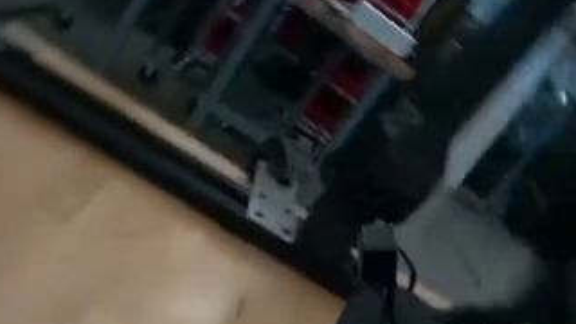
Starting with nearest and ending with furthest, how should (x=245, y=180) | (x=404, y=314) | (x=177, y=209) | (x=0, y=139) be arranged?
(x=404, y=314) < (x=0, y=139) < (x=177, y=209) < (x=245, y=180)

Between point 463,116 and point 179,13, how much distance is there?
3161mm

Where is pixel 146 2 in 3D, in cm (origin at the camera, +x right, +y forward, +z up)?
(-56.7, 250.2, 64.1)

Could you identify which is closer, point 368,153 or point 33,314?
point 33,314

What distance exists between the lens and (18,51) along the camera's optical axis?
55.4 centimetres

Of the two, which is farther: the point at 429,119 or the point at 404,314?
the point at 429,119

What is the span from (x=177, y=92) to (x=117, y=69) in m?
0.332

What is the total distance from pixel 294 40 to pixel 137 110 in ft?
8.251

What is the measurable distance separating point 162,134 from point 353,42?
1.944 m

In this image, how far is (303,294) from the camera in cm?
50.2

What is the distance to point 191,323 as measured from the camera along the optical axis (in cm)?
36.9

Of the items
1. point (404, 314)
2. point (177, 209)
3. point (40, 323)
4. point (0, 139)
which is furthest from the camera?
point (177, 209)

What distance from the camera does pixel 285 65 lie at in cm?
310.4

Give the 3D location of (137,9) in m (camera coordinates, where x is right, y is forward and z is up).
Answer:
(-0.607, 2.515, 0.615)

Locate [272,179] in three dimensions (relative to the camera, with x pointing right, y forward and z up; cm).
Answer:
(-1.6, 65.6, -2.0)

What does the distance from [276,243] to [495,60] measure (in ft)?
0.803

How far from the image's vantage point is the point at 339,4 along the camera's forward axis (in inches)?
96.38

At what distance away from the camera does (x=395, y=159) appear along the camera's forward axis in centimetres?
50.1

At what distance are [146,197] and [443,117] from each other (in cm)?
25.6

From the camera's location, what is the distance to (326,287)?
534mm

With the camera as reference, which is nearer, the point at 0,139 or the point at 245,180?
the point at 0,139

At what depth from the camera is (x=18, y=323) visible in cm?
28.8

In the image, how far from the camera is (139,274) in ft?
1.262
